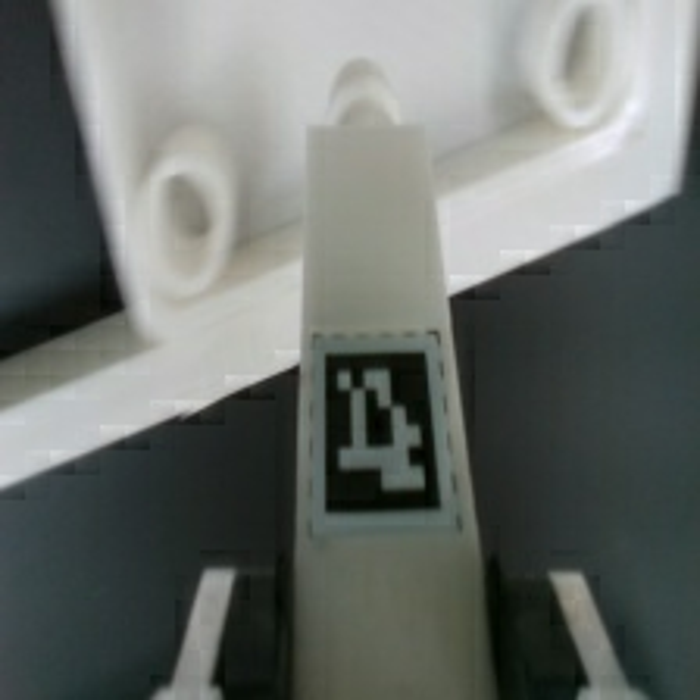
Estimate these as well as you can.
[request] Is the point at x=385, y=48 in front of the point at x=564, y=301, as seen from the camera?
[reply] yep
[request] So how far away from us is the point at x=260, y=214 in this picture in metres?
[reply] around 0.23 metres
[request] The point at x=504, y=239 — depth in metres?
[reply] around 0.22 metres
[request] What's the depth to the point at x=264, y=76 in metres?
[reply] around 0.21 metres
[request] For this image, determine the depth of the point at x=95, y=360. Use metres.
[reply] around 0.22 metres
